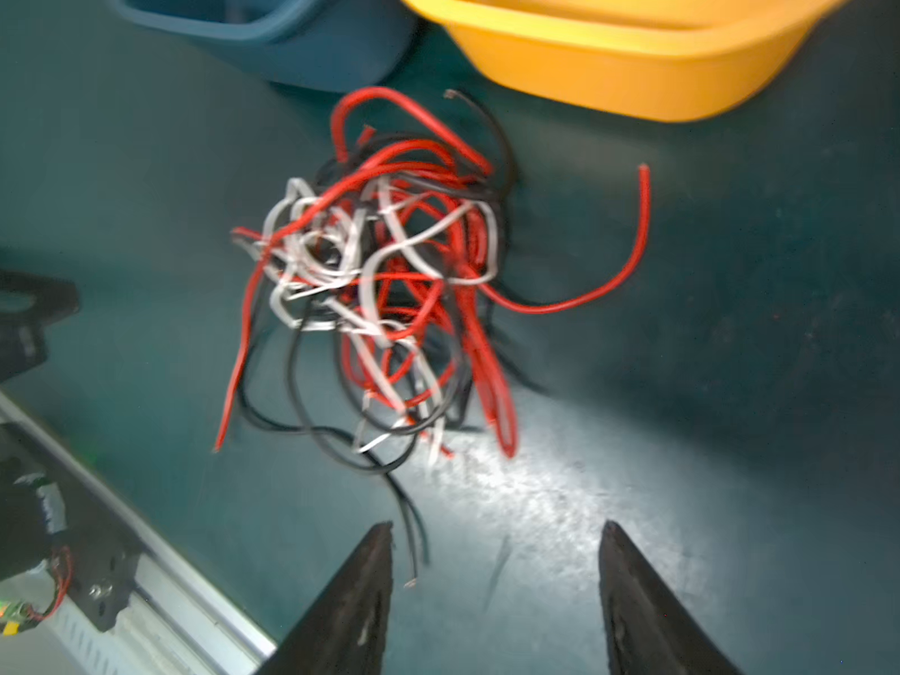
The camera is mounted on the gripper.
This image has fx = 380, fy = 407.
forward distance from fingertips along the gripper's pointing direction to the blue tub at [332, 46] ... 14.2cm
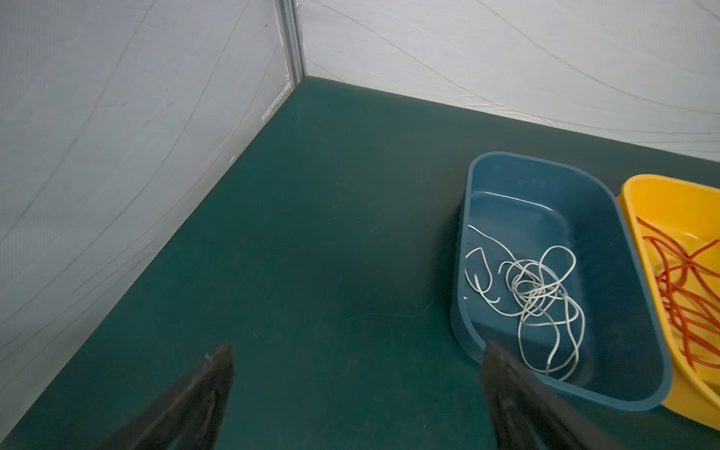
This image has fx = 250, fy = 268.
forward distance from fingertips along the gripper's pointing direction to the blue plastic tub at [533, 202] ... 25.7cm
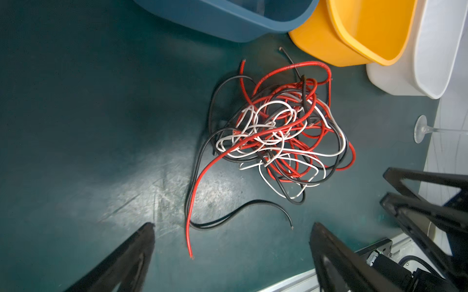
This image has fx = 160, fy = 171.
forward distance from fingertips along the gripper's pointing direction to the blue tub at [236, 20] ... 7.5cm
